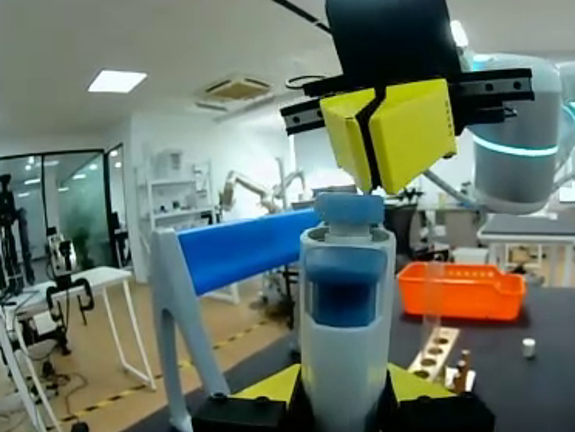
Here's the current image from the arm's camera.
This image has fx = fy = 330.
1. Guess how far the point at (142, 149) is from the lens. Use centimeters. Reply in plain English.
From the lens, the point at (142, 149) is about 467.2 centimeters away.
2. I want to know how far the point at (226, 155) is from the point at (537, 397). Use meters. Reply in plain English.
The segment joining the point at (226, 155) and the point at (537, 397) has a length of 5.842 meters.
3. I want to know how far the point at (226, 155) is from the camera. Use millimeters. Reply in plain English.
The camera sees the point at (226, 155) at a depth of 5801 millimeters.
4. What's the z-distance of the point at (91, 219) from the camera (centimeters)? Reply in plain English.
The point at (91, 219) has a depth from the camera of 526.0 centimeters.
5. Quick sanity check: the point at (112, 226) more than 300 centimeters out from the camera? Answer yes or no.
Yes.
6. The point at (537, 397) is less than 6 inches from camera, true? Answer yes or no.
No.
